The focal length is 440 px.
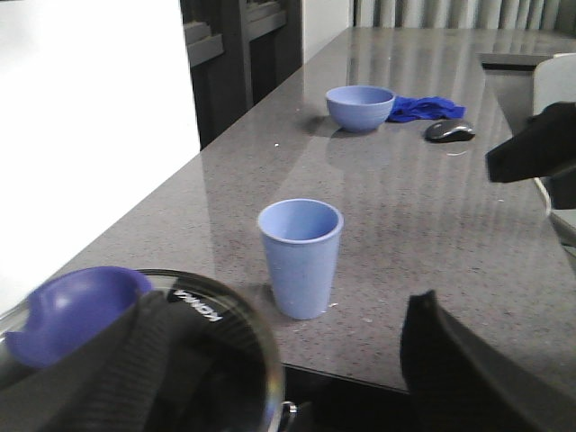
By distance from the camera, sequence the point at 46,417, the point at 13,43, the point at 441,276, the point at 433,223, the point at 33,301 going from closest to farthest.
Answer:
1. the point at 46,417
2. the point at 33,301
3. the point at 13,43
4. the point at 441,276
5. the point at 433,223

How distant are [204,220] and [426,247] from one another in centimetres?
30.9

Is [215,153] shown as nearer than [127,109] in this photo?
No

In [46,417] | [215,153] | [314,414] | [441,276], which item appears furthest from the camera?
[215,153]

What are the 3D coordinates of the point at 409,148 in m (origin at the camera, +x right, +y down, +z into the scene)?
(0.243, -0.100, 0.888)

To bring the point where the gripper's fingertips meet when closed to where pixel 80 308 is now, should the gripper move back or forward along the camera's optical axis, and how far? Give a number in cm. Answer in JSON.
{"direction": "forward", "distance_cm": 9.4}

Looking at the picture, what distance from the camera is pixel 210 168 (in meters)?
0.797

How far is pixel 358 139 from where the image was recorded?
0.937m

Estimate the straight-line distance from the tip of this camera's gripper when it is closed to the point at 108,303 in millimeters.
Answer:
130

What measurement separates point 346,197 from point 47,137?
41.8cm

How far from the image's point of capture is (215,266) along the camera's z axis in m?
0.545

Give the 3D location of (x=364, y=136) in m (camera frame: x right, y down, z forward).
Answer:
(0.161, -0.132, 0.947)

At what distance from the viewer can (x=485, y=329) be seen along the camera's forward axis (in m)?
0.451

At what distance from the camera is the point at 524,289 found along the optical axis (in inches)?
19.95

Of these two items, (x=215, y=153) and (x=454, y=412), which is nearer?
(x=454, y=412)

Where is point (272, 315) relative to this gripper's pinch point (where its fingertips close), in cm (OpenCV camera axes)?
(-1.7, 9.1, 35.3)

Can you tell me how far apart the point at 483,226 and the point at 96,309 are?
550 mm

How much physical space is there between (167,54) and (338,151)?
1.175 feet

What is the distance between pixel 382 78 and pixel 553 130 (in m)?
1.179

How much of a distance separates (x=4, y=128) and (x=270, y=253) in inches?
11.57

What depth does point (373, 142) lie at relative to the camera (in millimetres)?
914

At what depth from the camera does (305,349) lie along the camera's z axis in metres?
0.428

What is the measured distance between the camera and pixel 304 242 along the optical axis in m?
0.412

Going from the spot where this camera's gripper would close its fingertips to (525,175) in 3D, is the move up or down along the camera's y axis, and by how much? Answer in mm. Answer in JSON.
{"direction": "up", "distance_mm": 48}

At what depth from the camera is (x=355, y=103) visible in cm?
102.7

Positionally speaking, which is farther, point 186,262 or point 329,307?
point 186,262

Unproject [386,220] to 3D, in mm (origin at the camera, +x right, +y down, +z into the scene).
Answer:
(141, 32, 640)
